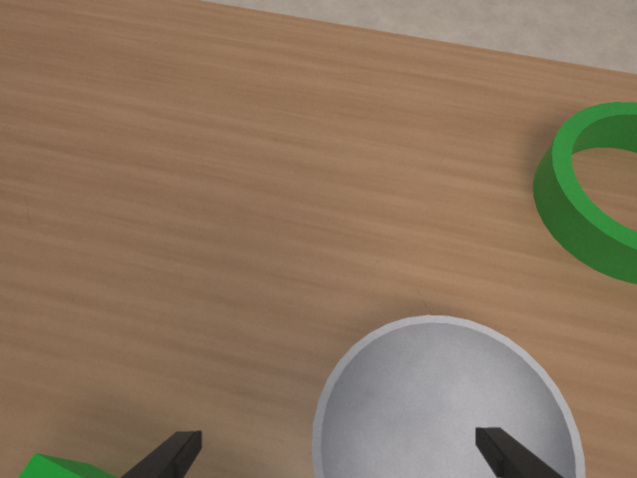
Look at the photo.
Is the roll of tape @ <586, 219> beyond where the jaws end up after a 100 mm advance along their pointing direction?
No
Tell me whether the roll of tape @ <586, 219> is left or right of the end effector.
Right, that's it.
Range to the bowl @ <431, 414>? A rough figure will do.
Close to 177 mm.
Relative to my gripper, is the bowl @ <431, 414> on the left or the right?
Right.
